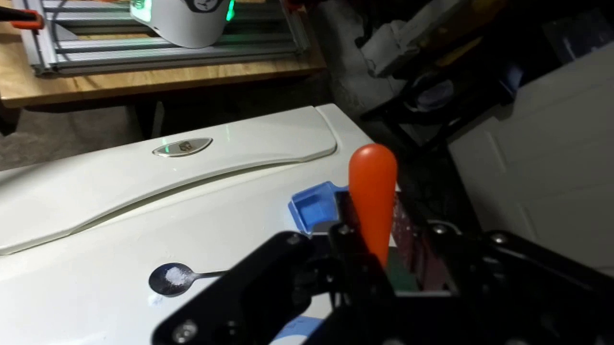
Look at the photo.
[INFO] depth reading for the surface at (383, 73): 1.98 meters
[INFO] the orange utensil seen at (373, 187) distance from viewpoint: 0.16 meters
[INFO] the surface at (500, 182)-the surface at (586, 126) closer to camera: the surface at (586, 126)
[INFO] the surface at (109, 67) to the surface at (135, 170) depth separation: 0.09 meters
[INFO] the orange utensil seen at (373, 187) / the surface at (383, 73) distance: 1.96 meters
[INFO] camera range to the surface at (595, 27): 1.84 meters
